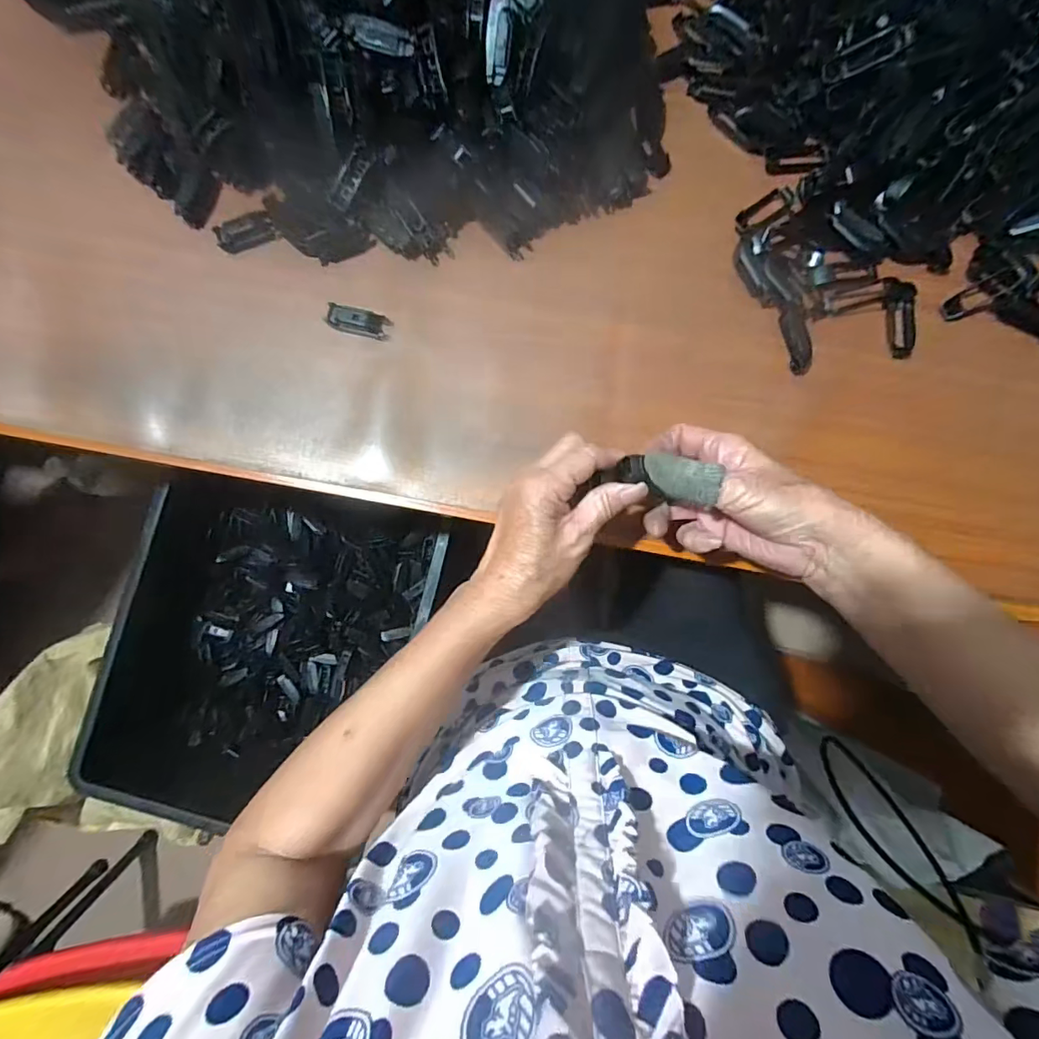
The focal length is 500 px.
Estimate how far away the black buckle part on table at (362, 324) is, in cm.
40.4
